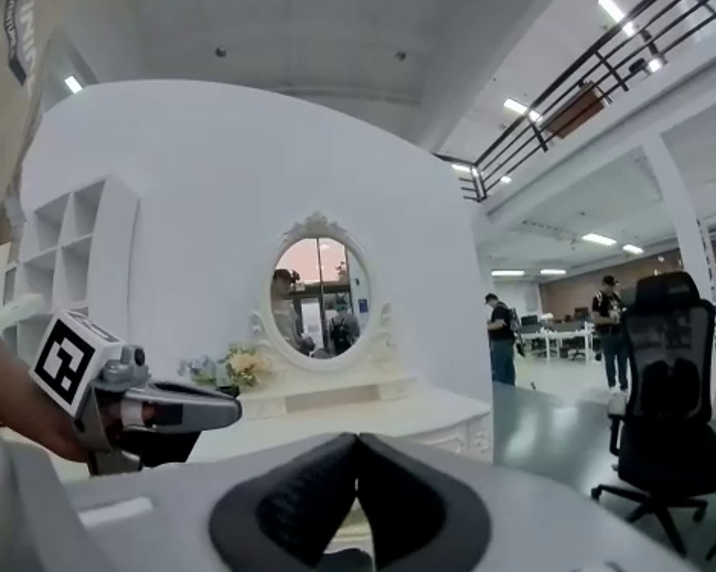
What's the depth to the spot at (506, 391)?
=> 268.3 cm
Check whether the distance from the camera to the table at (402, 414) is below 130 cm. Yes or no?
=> Yes
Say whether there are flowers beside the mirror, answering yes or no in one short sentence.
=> Yes, there are flowers beside the mirror.
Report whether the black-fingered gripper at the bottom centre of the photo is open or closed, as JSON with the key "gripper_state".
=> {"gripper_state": "closed"}
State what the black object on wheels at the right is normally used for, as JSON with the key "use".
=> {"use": "sitting on"}
